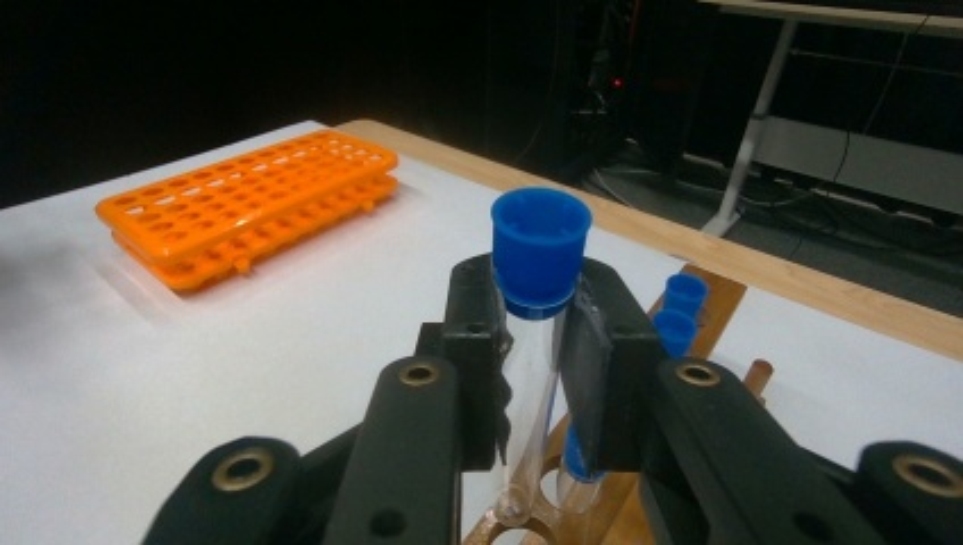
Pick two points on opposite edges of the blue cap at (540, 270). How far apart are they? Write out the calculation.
Real span: about 2.1 cm
Endpoints: (540, 189), (540, 319)
Span in the image = 319 - 189 = 130 px
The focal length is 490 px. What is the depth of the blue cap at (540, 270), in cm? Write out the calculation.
Distance from the camera = focal length * real span / span in the image = 490 * 2.1 / 130 = 7.9 cm
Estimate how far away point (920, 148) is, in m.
1.30
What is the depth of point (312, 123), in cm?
71.0
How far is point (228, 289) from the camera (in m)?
0.40
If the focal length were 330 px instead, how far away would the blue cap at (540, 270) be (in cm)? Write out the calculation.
Distance from the camera = focal length * real span / span in the image = 330 * 2.1 / 130 = 5.3 cm
